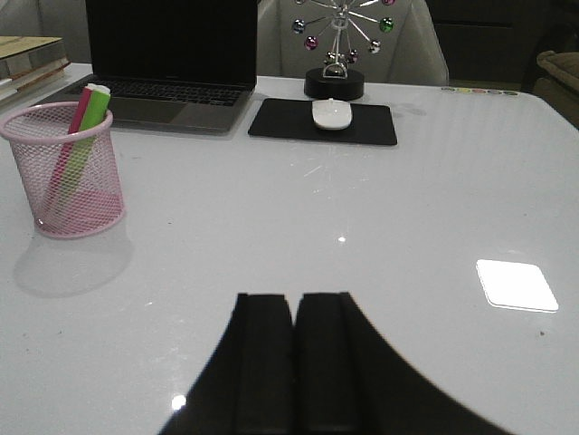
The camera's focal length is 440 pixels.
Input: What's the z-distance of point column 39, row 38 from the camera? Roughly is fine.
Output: 79 cm
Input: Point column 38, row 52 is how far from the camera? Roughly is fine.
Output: 74 cm
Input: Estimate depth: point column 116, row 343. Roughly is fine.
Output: 31 cm
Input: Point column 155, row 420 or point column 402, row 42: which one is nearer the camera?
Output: Point column 155, row 420
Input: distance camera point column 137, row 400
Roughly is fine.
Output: 27 cm
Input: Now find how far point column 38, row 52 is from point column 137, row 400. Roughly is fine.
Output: 68 cm
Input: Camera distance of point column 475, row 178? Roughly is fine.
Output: 53 cm
